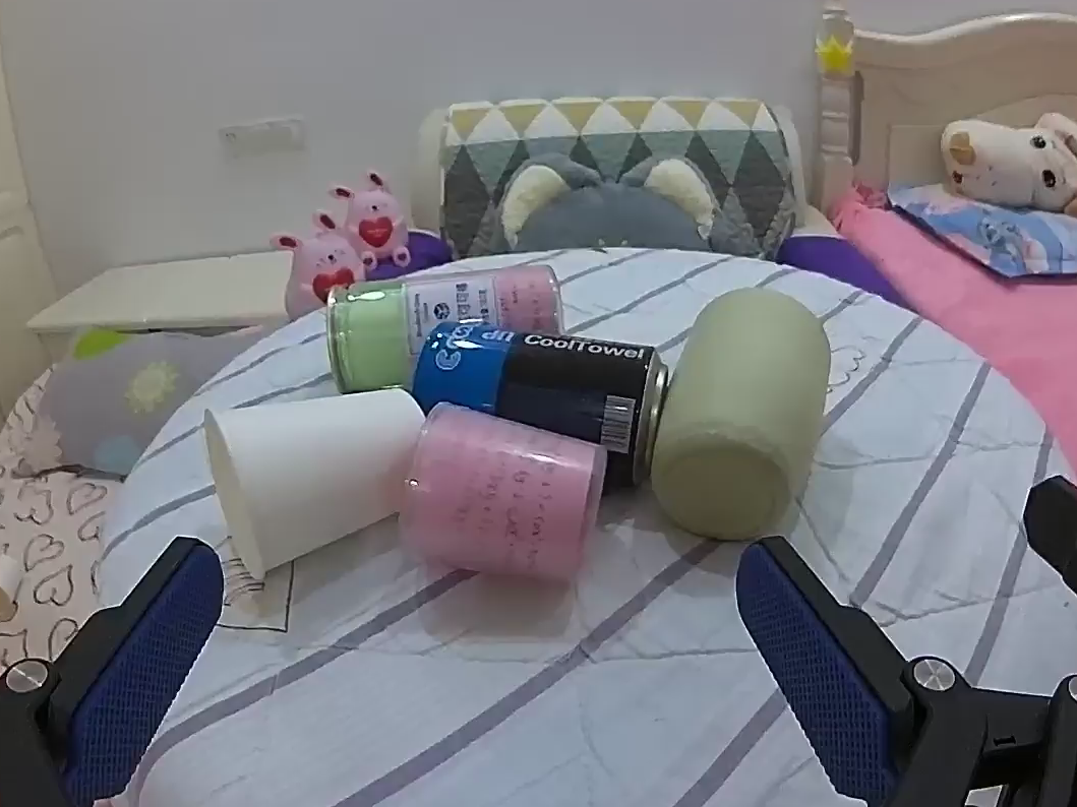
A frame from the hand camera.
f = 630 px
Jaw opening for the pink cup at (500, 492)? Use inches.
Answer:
Something like 2.7 in.
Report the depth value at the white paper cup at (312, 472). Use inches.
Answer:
Around 9.0 in.
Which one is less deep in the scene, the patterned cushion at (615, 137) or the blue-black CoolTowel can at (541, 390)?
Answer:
Going with the blue-black CoolTowel can.
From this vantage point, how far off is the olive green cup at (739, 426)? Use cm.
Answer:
Maybe 21.8 cm.
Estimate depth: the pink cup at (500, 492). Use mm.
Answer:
That's 216 mm.
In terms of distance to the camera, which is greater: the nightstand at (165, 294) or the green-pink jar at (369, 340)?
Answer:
The more distant is the nightstand.
